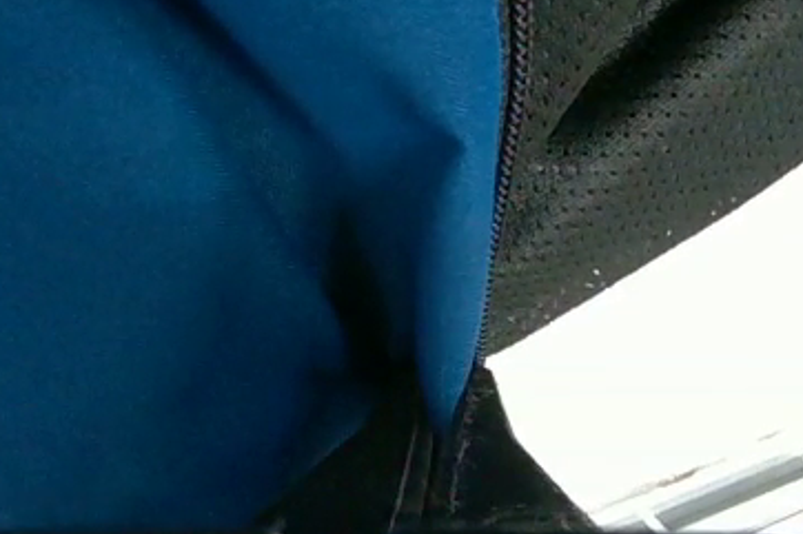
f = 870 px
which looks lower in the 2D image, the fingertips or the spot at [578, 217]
The fingertips

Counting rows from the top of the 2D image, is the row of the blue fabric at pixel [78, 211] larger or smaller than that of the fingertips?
Smaller

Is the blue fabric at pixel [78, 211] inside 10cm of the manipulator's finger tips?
Yes

